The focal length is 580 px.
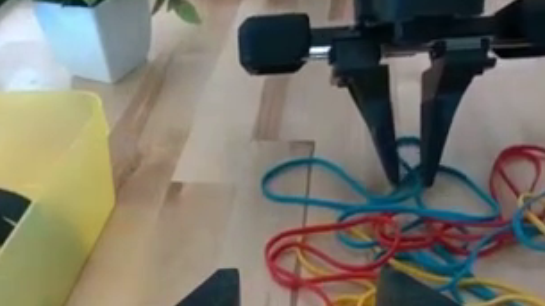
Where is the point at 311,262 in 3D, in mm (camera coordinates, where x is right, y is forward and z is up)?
(20, 294, -56)

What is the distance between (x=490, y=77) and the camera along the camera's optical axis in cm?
42.4

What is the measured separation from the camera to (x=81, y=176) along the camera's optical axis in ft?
0.973

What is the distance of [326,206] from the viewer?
32.8 cm

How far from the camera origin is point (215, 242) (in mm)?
313

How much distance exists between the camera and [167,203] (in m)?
0.343

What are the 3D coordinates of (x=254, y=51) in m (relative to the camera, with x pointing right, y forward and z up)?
(-0.010, 0.309, 0.053)

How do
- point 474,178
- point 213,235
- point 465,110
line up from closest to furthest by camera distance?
point 213,235
point 474,178
point 465,110

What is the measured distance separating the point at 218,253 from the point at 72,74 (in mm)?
251

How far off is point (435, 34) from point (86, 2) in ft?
0.818

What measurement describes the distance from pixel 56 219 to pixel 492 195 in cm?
23.1

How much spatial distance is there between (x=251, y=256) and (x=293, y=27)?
0.401 ft

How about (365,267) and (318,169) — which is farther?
(318,169)

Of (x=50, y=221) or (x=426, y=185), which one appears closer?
(x=50, y=221)

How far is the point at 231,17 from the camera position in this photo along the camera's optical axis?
1.787ft

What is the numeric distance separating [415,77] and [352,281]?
0.667 feet

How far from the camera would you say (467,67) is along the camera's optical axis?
30.6cm

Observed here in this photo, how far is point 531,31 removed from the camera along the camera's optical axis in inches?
11.94

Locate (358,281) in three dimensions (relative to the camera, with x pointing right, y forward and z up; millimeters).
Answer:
(42, 281, -63)

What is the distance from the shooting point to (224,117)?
413 millimetres

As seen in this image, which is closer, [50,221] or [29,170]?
[50,221]

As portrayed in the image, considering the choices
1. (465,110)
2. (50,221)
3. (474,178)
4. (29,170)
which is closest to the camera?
(50,221)

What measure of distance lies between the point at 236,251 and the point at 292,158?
0.084 m
